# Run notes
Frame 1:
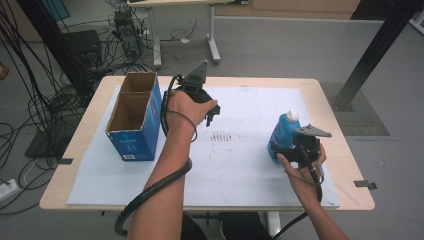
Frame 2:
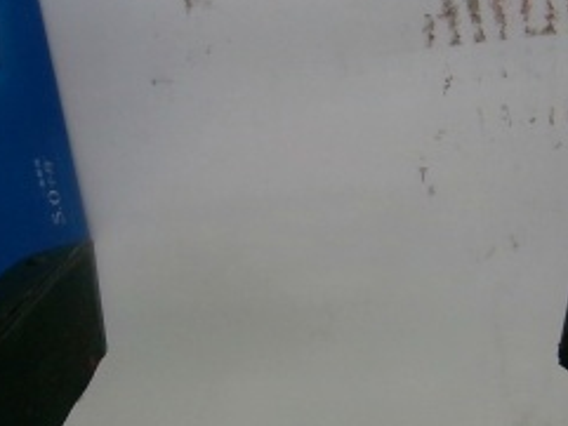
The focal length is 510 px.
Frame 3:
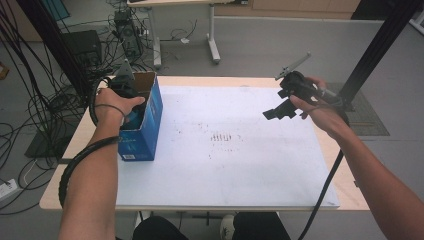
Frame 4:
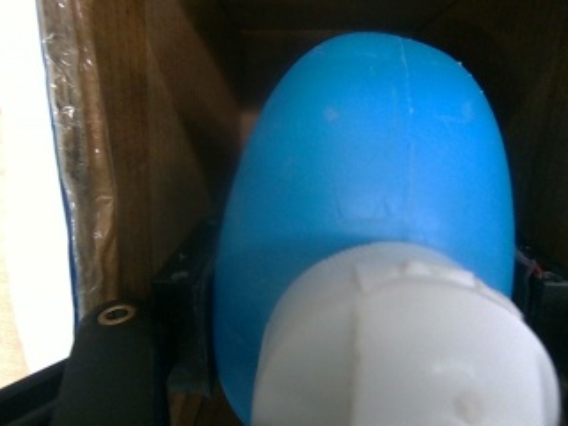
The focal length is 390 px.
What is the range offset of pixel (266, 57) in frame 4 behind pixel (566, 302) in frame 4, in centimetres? About 13.8 centimeters further away.
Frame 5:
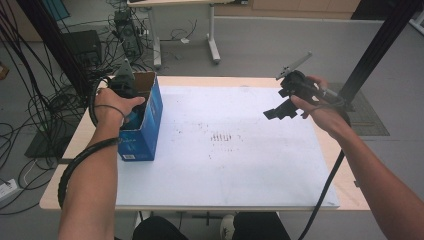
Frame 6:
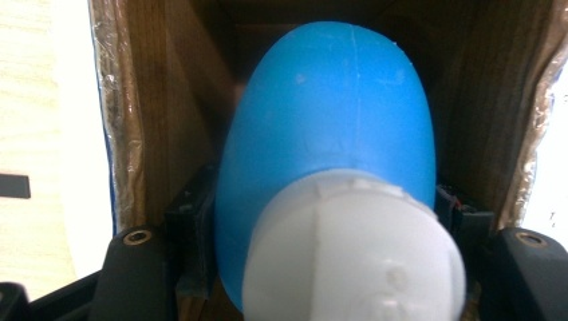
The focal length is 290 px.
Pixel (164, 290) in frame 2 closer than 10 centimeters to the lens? No.
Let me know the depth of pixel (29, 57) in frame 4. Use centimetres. 21.2 centimeters.
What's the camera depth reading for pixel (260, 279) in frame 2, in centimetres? 27.7 centimeters or so.
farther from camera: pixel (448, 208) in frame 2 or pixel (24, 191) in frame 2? pixel (448, 208) in frame 2
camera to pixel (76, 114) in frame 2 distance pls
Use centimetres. Looks like 26.6 centimeters.
